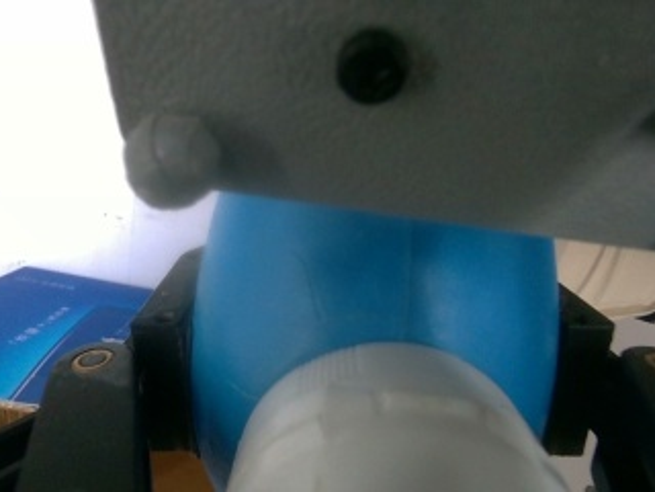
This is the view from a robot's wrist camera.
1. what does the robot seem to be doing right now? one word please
grasping
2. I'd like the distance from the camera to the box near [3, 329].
25.9 cm.
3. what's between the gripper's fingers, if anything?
it's holding a blue bottle with a whitish cap.
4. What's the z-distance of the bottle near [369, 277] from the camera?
6.8 cm.
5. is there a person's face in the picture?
no, there's no face in view.
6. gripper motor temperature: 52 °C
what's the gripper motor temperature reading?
the gripper motor is at 52 °C.
